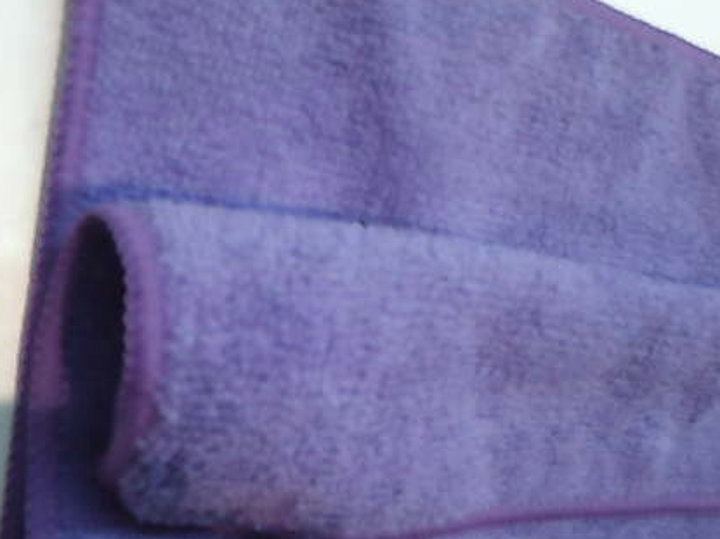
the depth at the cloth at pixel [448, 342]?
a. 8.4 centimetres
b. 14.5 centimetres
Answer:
b. 14.5 centimetres
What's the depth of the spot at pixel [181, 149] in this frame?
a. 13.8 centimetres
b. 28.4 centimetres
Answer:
a. 13.8 centimetres
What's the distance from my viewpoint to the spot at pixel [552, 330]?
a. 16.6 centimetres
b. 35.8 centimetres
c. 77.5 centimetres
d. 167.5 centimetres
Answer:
a. 16.6 centimetres
